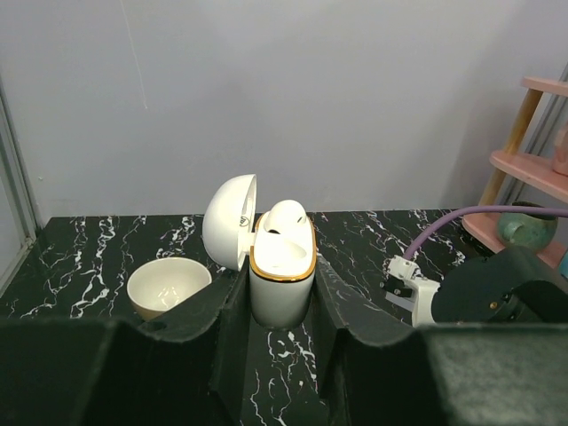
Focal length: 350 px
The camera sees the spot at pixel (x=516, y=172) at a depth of 0.71 meters.
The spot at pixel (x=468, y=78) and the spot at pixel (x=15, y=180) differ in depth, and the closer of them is the spot at pixel (x=15, y=180).
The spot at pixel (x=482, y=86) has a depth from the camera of 0.79 meters.
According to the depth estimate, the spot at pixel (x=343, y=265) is 0.68 meters from the camera.
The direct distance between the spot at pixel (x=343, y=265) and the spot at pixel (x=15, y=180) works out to 0.63 meters.
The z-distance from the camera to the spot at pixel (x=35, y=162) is 0.65 meters.
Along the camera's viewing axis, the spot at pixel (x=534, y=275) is 0.18 meters out.
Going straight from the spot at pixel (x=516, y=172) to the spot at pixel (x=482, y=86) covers 0.22 meters.
